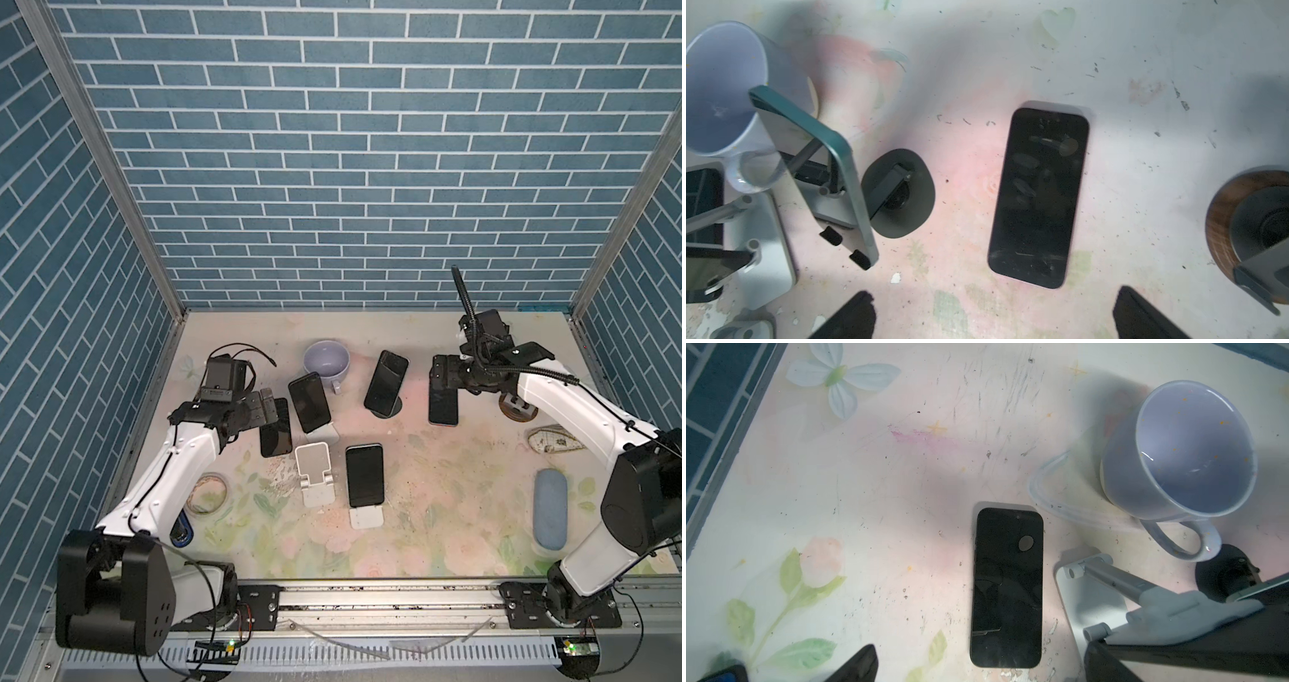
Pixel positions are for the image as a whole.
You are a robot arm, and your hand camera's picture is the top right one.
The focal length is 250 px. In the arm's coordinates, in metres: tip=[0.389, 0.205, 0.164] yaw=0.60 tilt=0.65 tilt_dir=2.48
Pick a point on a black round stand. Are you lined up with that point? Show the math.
Black round stand: pixel (917, 212)
Where the gripper would land if it went straight down: (1022, 239)
Error right in the image: about -0.106 m
Error up in the image: about 0.020 m
Image right, in the arm's axes = (cos(yaw), sin(yaw)) = (cos(0.60), sin(0.60)) = (0.825, 0.565)
Image up, in the arm's axes = (-sin(yaw), cos(yaw)) = (-0.565, 0.825)
Move = error right * image right + error up * image up = -0.106 * (0.825, 0.565) + 0.020 * (-0.565, 0.825) = (-0.099, -0.043) m
New position = tip + move = (0.389, 0.205) + (-0.099, -0.043) = (0.290, 0.162) m
Length of the move = sqrt((-0.099)^2 + (-0.043)^2) = 0.108 m
Lined up (within 0.02 m)? 0.108 >= 0.02, so no
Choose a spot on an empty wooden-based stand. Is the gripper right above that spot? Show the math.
Empty wooden-based stand: pixel (1264, 221)
Where the gripper would land if it went straight down: (1022, 239)
Error right in the image: about 0.184 m
Error up in the image: about 0.017 m
Image right, in the arm's axes = (cos(yaw), sin(yaw)) = (cos(0.60), sin(0.60)) = (0.825, 0.565)
Image up, in the arm's axes = (-sin(yaw), cos(yaw)) = (-0.565, 0.825)
Move = error right * image right + error up * image up = 0.184 * (0.825, 0.565) + 0.017 * (-0.565, 0.825) = (0.142, 0.118) m
New position = tip + move = (0.389, 0.205) + (0.142, 0.118) = (0.531, 0.323) m
Length of the move = sqrt(0.142^2 + 0.118^2) = 0.185 m
Lined up (within 0.02 m)? 0.185 >= 0.02, so no
